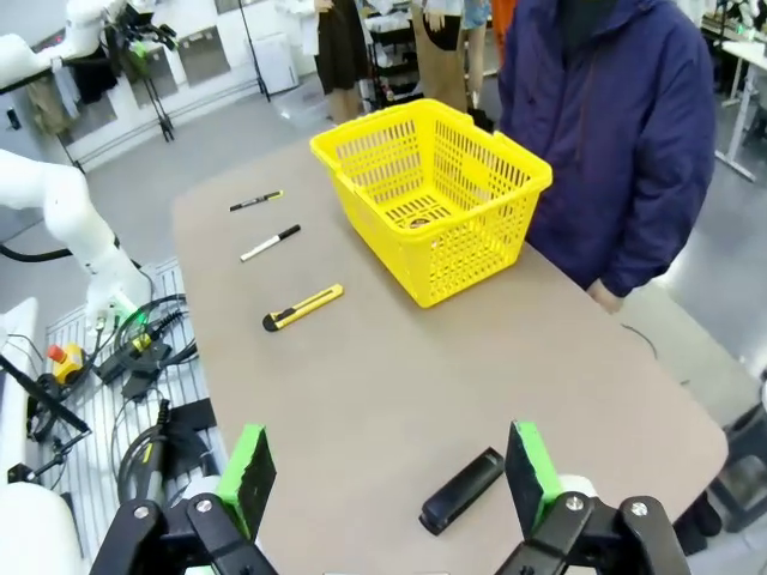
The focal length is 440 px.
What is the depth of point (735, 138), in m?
2.23
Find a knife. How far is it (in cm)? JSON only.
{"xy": [302, 307], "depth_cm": 70.7}
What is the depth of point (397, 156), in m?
0.81
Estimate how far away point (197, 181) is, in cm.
289.1
